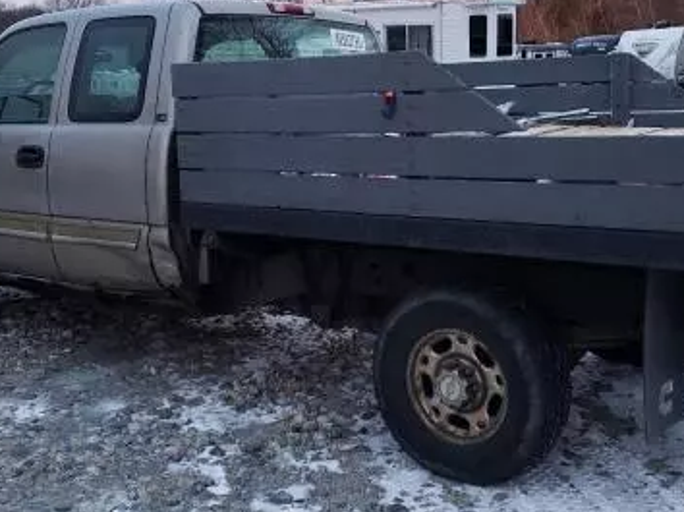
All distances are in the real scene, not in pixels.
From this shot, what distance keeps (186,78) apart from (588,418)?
2550 mm

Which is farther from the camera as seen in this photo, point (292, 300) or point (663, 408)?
point (292, 300)

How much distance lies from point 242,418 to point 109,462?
73 centimetres

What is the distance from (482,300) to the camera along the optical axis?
3.76 m

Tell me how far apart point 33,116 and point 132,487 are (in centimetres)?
232

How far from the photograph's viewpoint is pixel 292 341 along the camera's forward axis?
6040 mm

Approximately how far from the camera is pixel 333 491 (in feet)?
13.0

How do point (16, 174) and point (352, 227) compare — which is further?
point (16, 174)

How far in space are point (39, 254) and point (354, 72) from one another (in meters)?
2.44

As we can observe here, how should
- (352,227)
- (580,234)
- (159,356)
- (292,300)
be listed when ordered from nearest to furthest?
(580,234) < (352,227) < (292,300) < (159,356)

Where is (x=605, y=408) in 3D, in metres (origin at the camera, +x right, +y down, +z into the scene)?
(1.34, 0.77, 4.79)

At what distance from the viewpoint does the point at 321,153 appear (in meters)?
3.97

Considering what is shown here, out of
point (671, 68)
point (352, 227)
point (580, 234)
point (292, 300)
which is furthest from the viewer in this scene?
point (671, 68)

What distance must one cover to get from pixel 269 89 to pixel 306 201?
52 cm

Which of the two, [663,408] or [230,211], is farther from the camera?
[230,211]

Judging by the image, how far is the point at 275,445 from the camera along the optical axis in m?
4.43

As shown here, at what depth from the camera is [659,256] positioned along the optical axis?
3.19 meters

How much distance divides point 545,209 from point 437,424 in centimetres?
108

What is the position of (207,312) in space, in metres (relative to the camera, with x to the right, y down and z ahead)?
(-0.70, 0.29, 4.97)

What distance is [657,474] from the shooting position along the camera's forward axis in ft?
13.2

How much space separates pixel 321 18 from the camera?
5.57m

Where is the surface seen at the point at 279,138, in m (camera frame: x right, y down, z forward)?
(-0.27, -0.52, 4.11)

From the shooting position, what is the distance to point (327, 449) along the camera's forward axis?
14.3 feet
